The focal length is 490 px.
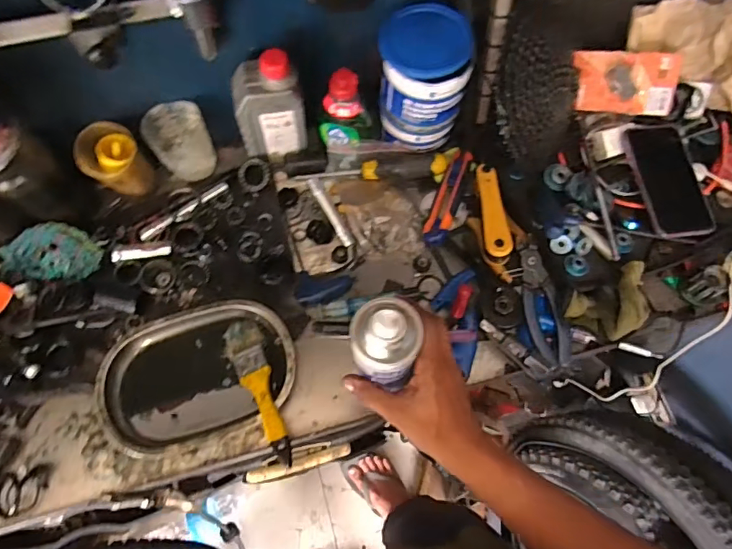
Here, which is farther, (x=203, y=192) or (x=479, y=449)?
(x=203, y=192)

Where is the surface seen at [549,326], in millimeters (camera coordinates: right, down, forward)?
(221, 62, 591)

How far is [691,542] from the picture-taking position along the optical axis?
84.1 cm

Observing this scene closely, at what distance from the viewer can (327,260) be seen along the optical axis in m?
0.659

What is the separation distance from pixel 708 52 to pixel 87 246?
81.4 cm

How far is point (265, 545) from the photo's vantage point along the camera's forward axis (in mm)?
1272

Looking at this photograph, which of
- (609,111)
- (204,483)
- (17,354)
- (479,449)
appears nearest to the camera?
(479,449)

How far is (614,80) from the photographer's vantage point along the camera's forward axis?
0.640 m

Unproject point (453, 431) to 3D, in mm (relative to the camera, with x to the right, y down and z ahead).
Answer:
(81, 146, 456)

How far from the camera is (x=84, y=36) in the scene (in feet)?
1.485

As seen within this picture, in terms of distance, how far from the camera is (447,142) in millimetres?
683

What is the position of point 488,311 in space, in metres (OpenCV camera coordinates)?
(0.151, 0.046, 0.604)

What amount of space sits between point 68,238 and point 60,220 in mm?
26

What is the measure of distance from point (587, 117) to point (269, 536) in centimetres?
121.8

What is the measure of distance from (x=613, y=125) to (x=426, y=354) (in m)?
0.420

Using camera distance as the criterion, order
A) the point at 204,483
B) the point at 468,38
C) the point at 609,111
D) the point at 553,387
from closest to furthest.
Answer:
the point at 468,38 < the point at 609,111 < the point at 204,483 < the point at 553,387

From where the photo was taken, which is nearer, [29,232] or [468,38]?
[468,38]

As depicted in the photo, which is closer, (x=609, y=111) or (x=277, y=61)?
(x=277, y=61)

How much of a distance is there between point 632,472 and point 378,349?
2.432 feet

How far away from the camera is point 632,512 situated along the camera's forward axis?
927mm

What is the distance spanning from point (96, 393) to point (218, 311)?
0.525ft

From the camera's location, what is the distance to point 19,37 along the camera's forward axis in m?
0.467

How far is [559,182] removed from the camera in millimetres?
627
